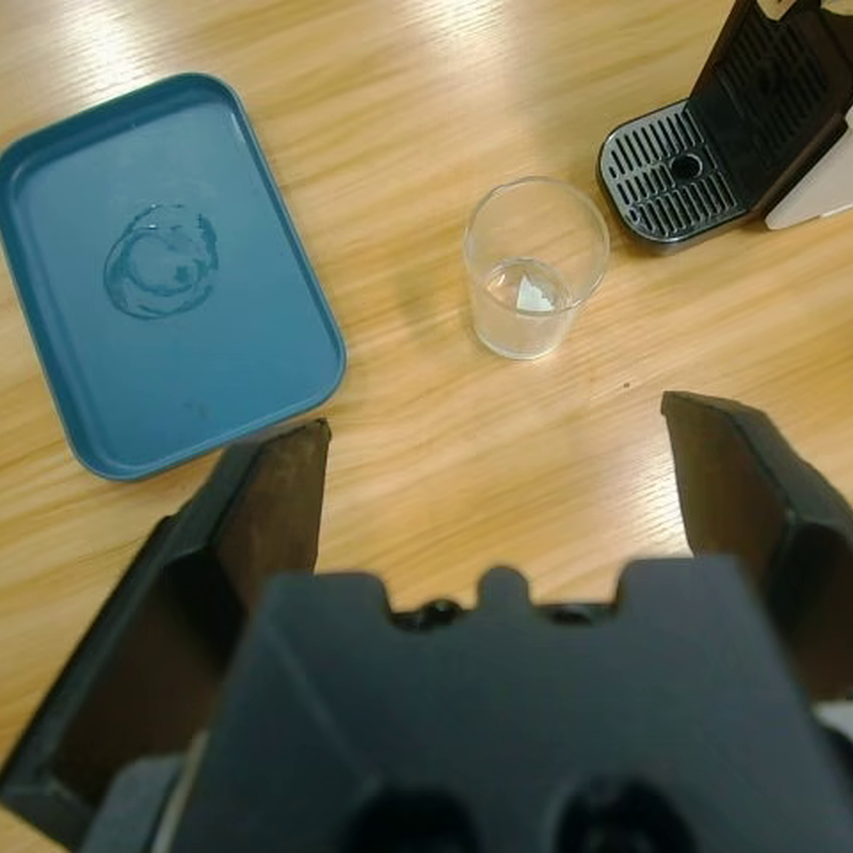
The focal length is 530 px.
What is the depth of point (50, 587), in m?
0.314
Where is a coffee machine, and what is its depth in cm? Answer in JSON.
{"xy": [821, 105], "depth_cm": 24.8}
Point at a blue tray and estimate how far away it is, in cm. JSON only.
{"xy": [182, 324], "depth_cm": 33.2}
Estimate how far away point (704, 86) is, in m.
0.313
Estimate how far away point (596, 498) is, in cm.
32.9
